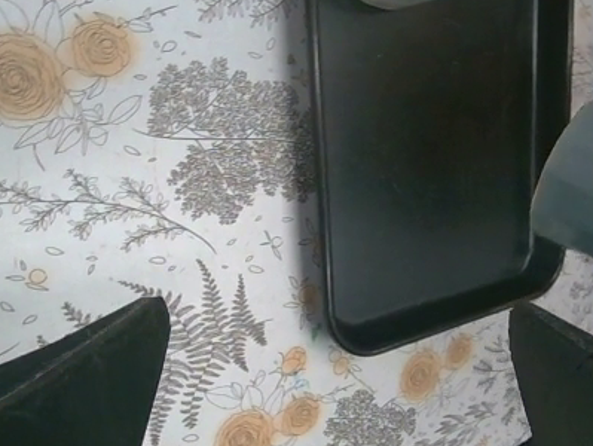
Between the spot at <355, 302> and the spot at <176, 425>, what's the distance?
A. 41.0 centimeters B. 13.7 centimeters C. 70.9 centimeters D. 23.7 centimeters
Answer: B. 13.7 centimeters
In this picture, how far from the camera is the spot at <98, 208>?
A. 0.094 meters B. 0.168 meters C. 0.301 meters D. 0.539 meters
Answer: C. 0.301 meters
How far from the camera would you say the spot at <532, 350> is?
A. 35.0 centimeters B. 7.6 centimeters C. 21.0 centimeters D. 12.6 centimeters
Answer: D. 12.6 centimeters
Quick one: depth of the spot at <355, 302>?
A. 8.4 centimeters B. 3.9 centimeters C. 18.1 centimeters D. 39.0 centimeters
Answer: D. 39.0 centimeters
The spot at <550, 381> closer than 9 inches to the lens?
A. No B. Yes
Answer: B. Yes
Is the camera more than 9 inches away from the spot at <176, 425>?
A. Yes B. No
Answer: A. Yes
